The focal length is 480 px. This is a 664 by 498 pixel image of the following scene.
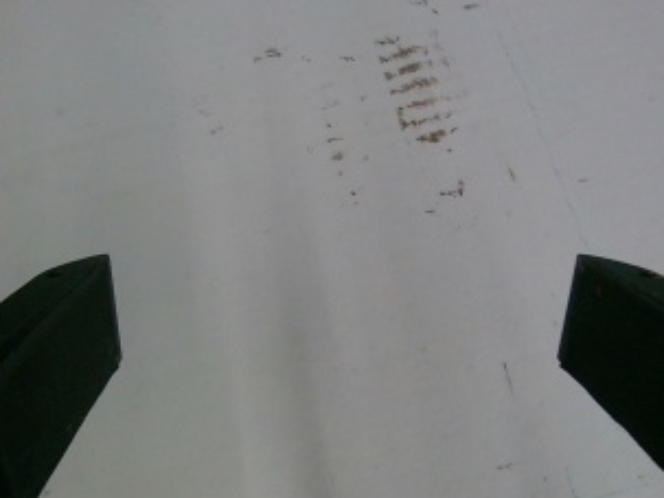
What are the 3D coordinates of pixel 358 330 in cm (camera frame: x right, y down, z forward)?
(1.2, 4.0, 23.5)

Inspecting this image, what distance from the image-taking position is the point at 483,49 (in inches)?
11.30

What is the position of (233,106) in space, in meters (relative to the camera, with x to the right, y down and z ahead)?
(-0.055, -0.079, 0.262)

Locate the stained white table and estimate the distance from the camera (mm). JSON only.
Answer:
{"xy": [270, 255], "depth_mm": 241}

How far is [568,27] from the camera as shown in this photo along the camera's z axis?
0.297m

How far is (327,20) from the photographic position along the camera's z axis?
282 millimetres

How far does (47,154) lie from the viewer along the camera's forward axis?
244 millimetres

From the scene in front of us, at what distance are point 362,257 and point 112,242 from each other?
0.419 feet

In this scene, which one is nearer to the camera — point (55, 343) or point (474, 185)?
point (55, 343)

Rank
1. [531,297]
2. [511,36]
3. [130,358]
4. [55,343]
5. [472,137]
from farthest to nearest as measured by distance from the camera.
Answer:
[511,36] > [472,137] > [531,297] > [130,358] > [55,343]

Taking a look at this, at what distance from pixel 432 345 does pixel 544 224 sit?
3.54 inches

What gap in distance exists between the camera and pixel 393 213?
0.253 metres

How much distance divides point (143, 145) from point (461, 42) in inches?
7.62

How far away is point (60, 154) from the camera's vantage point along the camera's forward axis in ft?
0.802

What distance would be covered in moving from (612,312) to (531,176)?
7.73 inches

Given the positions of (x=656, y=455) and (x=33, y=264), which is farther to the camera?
(x=33, y=264)

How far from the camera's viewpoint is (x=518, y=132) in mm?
274

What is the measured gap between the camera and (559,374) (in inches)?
9.42
